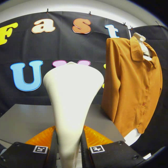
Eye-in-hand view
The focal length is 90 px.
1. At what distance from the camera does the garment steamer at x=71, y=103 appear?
10.7 cm.
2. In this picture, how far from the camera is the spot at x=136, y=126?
36.7 cm.
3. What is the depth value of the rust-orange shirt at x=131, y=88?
33.2 cm.
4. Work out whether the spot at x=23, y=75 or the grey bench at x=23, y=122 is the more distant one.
The spot at x=23, y=75.
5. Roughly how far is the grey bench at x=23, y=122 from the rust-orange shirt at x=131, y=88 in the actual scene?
49.7 cm.
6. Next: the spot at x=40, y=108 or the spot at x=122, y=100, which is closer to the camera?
The spot at x=122, y=100.
